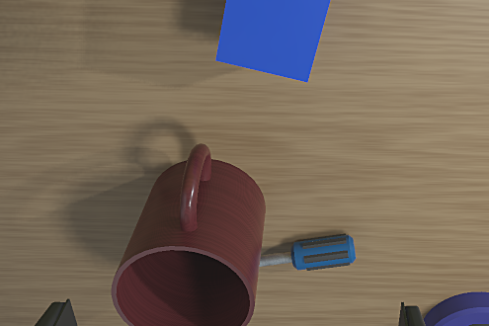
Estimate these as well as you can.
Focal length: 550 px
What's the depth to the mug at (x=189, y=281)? About 40.5 cm.
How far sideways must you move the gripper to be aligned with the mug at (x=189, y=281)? 7.3 cm to the left.
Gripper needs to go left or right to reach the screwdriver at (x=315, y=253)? Right.
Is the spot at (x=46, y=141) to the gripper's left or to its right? Left.
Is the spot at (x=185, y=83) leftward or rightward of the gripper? Left.
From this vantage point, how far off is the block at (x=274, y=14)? About 28.8 cm.
